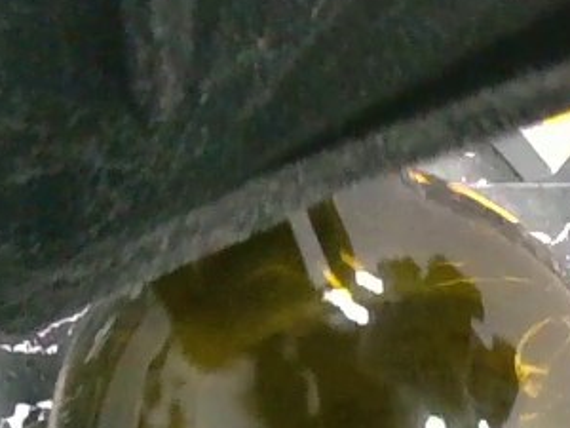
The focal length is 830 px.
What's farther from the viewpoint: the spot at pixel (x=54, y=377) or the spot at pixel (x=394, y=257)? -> spot at pixel (x=54, y=377)
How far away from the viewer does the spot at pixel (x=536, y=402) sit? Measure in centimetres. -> 9.4
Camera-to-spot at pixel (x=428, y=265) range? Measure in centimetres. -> 9.5
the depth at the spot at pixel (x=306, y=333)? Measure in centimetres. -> 9.0
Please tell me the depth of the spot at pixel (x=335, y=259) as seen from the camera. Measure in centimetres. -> 9.2
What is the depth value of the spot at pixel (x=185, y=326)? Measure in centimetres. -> 9.4
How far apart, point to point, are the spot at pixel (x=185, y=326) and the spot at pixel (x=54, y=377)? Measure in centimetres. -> 17.8
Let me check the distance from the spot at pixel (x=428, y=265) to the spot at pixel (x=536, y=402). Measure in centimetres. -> 2.1
